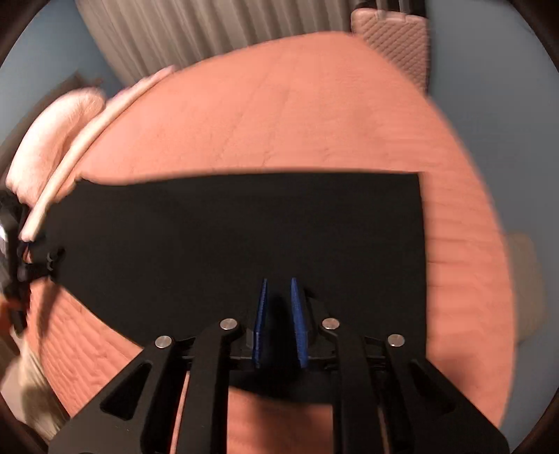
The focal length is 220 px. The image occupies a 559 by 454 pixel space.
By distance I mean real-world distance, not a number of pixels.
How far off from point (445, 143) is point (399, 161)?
0.375 ft

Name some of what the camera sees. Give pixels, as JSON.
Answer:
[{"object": "pants", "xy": [244, 238]}]

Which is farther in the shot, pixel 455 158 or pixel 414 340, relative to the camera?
pixel 455 158

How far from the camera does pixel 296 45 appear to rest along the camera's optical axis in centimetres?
72.1

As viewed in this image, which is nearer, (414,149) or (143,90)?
(414,149)

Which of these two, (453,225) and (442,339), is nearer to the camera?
(442,339)

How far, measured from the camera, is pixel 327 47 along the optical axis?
2.074 ft

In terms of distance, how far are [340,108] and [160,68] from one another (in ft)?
6.36

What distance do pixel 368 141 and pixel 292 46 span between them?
0.84 meters

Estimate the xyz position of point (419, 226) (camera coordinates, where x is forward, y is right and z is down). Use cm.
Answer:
(19.0, 14.7, -0.2)

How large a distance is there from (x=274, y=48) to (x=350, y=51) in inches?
15.87

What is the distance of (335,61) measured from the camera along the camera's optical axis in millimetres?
505

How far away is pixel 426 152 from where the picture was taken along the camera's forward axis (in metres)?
0.25

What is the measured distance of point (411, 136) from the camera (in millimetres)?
270

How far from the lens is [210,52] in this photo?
3.981 feet

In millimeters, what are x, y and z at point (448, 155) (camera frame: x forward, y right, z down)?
(236, 258, -110)

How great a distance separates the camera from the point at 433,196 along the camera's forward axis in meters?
0.21

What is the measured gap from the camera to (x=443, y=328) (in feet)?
0.43
